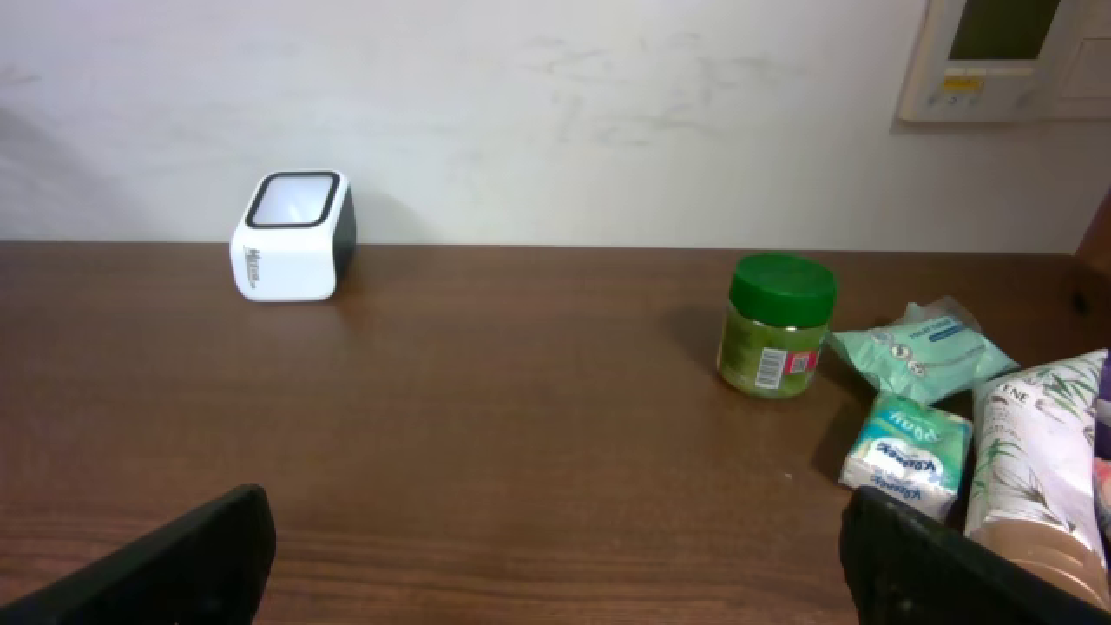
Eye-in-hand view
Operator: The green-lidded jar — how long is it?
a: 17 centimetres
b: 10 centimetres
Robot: b
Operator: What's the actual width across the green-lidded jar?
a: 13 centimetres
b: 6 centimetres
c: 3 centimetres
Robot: b
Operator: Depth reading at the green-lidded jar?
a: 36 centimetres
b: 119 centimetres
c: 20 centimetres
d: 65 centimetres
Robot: a
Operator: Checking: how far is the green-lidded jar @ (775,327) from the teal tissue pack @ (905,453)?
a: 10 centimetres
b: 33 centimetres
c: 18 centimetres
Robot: a
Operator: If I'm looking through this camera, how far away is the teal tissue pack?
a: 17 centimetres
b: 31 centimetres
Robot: b
